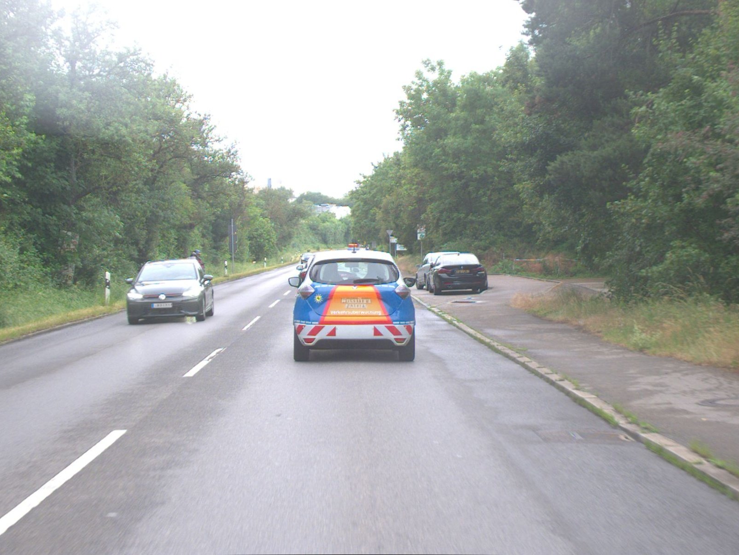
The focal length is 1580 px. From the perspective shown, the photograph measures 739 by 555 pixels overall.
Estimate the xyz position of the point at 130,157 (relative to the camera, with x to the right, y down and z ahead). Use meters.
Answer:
(-8.70, -4.32, 57.52)

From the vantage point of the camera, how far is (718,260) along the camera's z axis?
25.7 meters

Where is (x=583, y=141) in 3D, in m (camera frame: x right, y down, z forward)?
(4.52, -2.84, 33.41)

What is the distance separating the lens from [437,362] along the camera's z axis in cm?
2189

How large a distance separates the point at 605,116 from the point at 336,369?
15346 millimetres

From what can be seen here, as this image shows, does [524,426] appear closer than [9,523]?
No

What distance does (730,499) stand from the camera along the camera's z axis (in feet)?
32.9

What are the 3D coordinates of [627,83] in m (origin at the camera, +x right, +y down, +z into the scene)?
(5.13, -3.82, 31.50)

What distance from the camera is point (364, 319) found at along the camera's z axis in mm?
20926

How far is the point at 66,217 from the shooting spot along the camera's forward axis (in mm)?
52578

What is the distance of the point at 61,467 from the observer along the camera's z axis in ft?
36.8

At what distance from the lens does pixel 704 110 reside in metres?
26.3

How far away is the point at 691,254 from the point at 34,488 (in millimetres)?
17122

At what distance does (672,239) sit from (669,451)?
18322mm

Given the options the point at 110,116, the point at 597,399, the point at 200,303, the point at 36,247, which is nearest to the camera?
the point at 597,399

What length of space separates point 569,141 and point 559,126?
44 centimetres

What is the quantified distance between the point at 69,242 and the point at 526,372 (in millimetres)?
35572

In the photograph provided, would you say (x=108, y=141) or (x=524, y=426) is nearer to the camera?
(x=524, y=426)

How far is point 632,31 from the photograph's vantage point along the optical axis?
31937 millimetres

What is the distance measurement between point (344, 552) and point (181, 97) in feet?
189

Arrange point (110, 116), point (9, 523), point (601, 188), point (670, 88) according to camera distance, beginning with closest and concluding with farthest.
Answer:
point (9, 523)
point (670, 88)
point (601, 188)
point (110, 116)

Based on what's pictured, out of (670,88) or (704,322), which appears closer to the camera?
(704,322)

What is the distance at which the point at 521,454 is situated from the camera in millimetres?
12122
